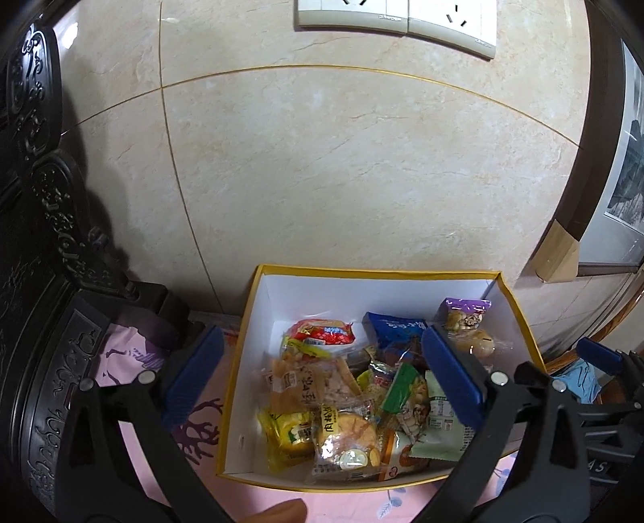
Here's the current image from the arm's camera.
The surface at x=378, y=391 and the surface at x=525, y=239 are 28.0 centimetres apart.
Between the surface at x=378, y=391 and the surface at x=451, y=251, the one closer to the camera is the surface at x=378, y=391.
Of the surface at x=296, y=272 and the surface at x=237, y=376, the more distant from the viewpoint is the surface at x=296, y=272.
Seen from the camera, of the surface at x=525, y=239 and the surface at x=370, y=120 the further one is the surface at x=525, y=239.
